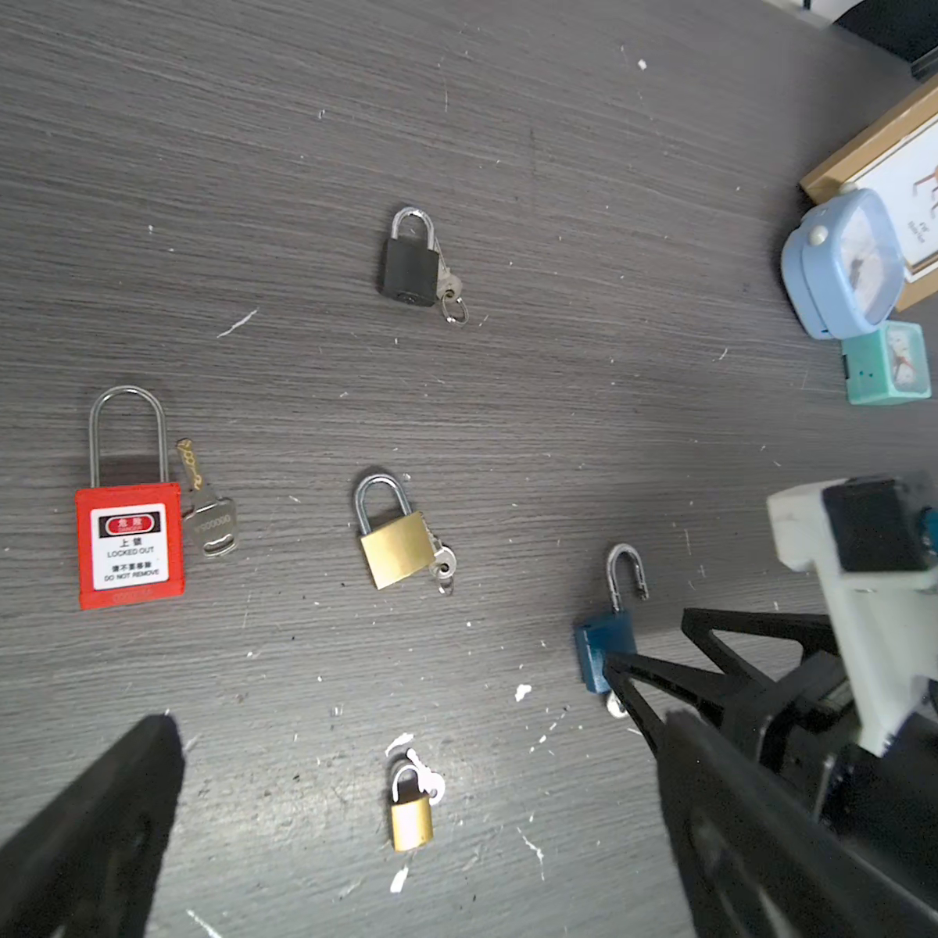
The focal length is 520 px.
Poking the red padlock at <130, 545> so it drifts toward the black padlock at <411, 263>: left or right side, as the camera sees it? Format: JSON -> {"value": "left"}
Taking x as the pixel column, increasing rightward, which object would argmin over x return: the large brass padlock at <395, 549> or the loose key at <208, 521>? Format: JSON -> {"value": "the loose key"}
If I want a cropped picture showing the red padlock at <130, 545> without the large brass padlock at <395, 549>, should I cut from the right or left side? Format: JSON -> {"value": "right"}
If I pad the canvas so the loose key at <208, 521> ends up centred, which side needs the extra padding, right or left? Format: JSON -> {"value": "left"}
